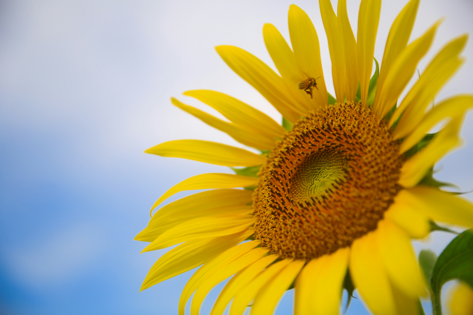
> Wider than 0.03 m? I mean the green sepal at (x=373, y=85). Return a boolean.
False
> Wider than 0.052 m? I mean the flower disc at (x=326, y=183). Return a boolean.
True
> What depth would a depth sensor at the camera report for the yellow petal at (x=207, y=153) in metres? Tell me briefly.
Approximately 0.281 m.
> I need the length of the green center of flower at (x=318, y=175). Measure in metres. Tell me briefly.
About 0.038 m, I think.
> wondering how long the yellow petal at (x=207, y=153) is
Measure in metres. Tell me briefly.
It's 0.077 m long.
